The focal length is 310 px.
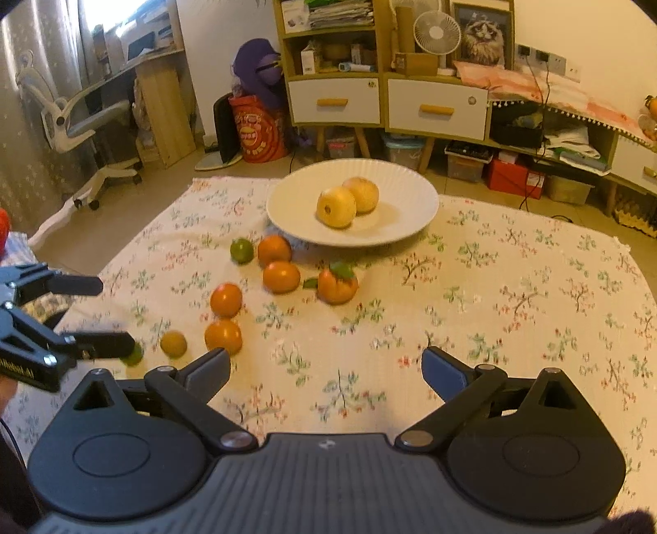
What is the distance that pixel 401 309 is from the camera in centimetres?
27.8

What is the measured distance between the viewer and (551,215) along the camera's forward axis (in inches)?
35.15

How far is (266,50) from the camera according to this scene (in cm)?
104.8

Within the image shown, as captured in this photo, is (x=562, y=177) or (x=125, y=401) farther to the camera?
(x=562, y=177)

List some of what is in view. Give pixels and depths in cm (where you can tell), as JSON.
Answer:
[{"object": "flowered cloth", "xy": [513, 296], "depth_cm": 27.1}, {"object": "office chair", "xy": [82, 123]}]

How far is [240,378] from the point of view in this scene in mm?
246

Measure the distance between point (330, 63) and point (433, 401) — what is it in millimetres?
1254

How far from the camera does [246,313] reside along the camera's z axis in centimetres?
30.0

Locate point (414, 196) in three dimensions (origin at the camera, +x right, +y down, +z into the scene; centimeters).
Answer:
(11.5, -10.6, 37.3)

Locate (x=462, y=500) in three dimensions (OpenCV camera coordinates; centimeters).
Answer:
(2.3, 3.7, 3.7)

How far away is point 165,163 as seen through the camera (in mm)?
1576

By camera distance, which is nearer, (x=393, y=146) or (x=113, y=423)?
(x=113, y=423)

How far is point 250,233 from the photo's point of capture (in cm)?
37.9

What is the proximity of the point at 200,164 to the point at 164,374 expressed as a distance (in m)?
1.68

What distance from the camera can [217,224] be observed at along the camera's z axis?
0.41 meters

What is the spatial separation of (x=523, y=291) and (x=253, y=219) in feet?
1.16

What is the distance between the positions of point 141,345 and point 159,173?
167.3 cm

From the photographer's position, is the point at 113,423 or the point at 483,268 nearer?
the point at 113,423
